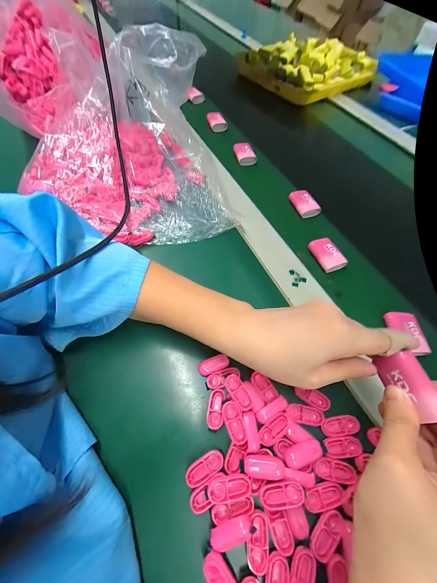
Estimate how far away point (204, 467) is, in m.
0.188
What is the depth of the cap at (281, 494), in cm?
17.8
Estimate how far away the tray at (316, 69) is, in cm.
66.8
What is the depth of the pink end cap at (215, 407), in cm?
21.6
